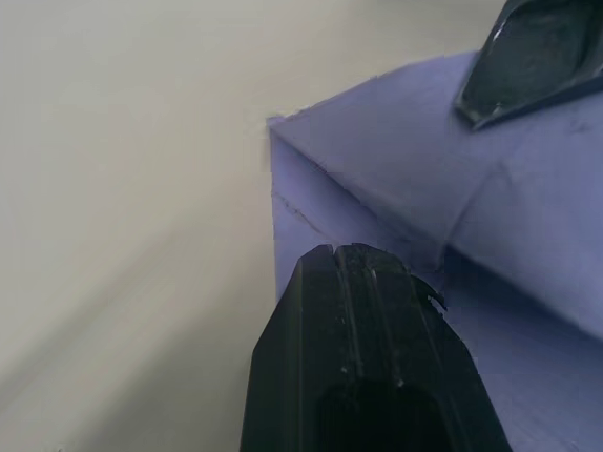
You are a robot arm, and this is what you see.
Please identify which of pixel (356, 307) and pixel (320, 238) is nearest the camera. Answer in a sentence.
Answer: Between pixel (356, 307) and pixel (320, 238), the one that comes first in depth is pixel (356, 307).
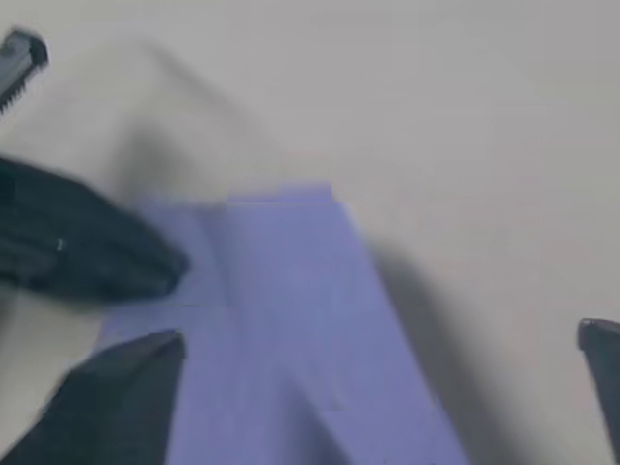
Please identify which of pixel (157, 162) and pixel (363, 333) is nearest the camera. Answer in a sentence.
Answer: Between pixel (157, 162) and pixel (363, 333), the one that comes first in depth is pixel (363, 333).
